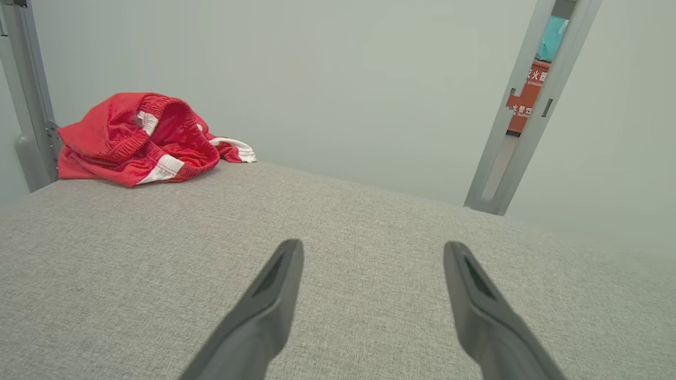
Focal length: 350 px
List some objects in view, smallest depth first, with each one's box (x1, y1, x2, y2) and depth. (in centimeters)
1. red jacket: [58, 93, 256, 187], 37.7 cm
2. red fire extinguisher box: [506, 60, 550, 134], 68.2 cm

